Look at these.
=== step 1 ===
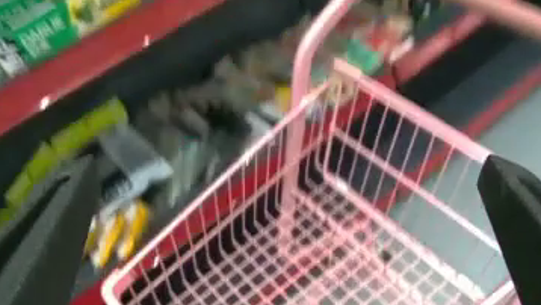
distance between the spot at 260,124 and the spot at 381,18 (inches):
16.1
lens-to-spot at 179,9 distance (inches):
26.3
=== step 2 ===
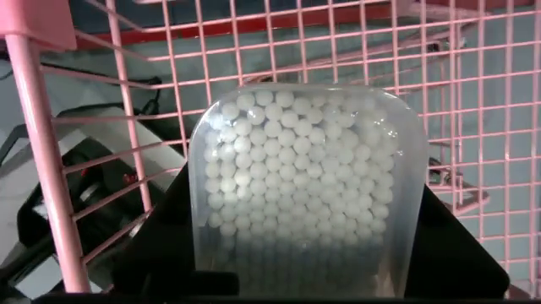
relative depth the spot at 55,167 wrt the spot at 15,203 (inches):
-23.8
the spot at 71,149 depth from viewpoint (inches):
28.7
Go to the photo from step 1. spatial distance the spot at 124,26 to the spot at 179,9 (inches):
3.1
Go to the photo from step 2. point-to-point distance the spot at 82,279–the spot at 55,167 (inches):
2.2
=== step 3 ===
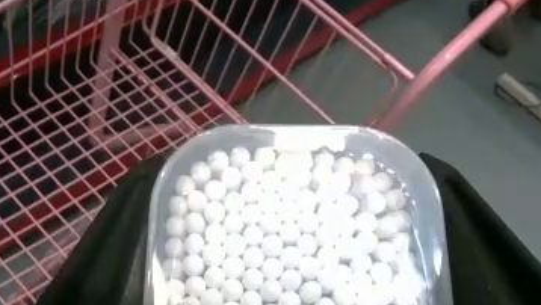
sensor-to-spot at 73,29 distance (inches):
32.1
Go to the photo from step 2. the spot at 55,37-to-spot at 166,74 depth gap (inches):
27.7
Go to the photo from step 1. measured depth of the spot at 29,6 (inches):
23.5
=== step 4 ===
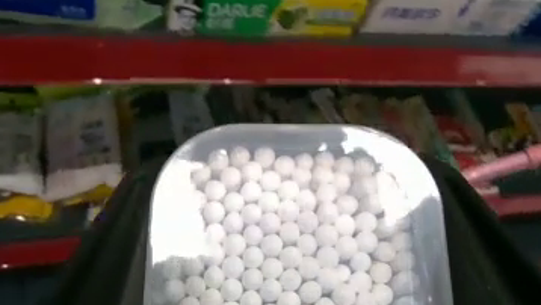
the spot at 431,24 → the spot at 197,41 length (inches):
10.0
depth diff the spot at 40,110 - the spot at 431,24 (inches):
10.5
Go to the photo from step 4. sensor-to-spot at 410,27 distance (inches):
21.1
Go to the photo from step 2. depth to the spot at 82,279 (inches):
5.2
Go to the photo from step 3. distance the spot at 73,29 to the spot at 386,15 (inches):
54.0
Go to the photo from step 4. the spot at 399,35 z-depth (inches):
21.2
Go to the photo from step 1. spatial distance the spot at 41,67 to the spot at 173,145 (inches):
15.4
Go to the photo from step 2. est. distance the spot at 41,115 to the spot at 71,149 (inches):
29.2
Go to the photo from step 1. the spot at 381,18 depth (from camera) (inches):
46.5
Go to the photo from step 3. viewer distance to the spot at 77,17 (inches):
32.5
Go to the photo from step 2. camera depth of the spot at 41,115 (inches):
4.7
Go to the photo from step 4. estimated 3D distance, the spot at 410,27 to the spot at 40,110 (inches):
23.5
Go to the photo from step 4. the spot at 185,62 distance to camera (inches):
18.2
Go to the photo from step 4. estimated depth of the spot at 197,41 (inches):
17.9
